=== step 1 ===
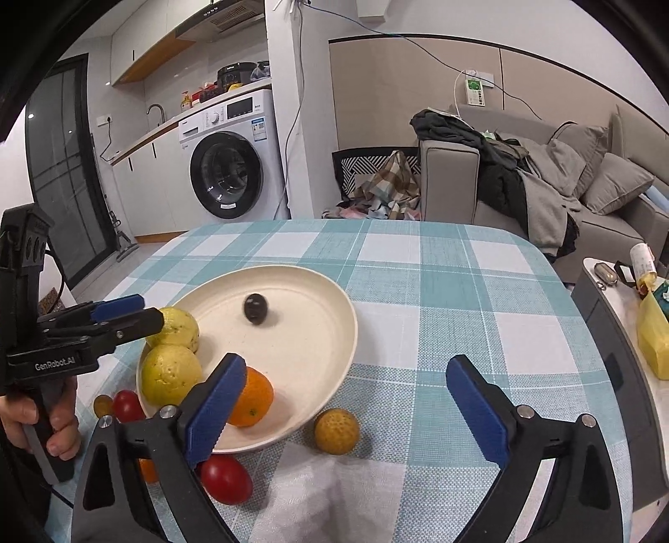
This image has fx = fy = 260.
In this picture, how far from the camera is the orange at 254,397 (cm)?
13.6 cm
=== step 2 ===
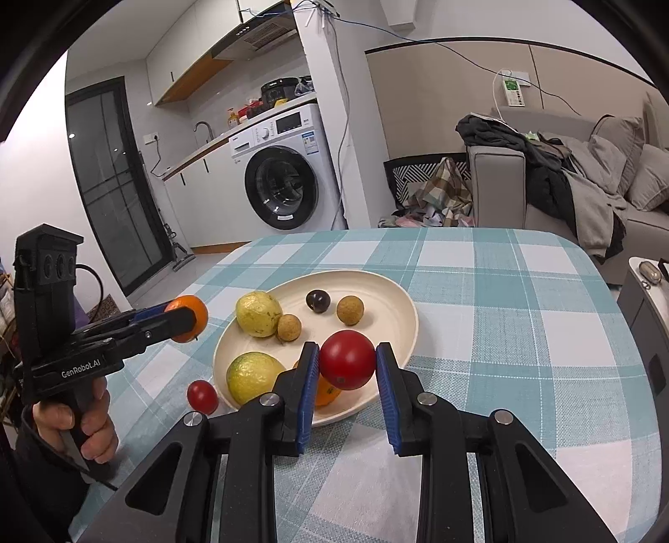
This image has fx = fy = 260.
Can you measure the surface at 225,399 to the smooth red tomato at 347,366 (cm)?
12.7 cm
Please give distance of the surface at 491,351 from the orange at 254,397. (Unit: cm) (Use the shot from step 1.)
18.1 cm
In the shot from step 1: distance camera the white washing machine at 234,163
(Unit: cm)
130.5 cm
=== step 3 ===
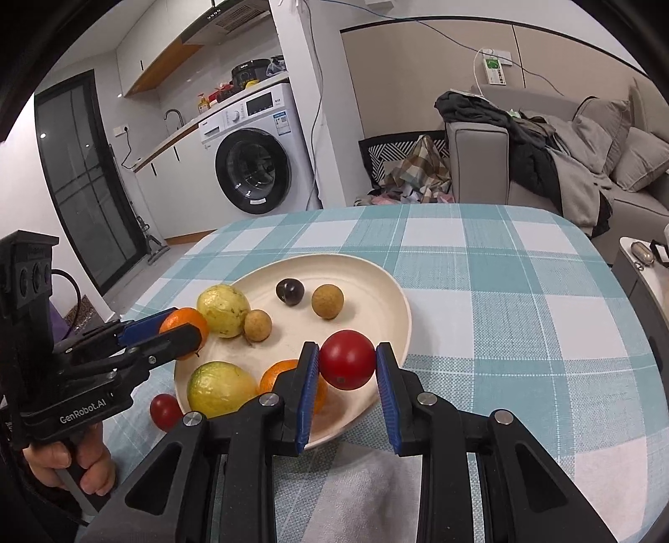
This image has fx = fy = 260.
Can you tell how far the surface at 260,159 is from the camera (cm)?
131.1 cm
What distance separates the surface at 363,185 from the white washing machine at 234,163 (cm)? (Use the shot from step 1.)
80.2 cm
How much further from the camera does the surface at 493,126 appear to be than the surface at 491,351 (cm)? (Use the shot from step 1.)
84.7 cm
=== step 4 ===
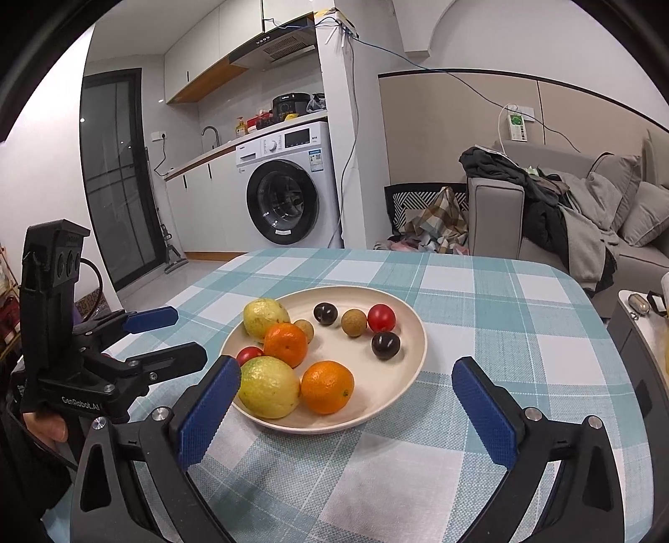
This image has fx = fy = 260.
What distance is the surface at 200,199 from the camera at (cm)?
168.4 cm
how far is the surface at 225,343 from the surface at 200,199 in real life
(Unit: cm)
192.7 cm
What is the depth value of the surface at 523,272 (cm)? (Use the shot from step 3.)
21.3 cm
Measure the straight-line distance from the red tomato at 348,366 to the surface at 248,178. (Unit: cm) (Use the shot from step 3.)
147.3 cm
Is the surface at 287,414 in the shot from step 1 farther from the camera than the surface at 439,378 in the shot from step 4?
nope
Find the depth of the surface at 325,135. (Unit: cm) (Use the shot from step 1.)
122.2 cm
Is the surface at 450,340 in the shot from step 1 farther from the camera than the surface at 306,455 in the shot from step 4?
yep
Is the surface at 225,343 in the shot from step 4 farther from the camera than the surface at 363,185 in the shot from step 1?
nope
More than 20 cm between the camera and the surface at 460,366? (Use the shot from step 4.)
nope
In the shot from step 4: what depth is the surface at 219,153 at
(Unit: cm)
141.0 cm
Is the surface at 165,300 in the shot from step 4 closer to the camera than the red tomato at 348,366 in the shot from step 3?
nope
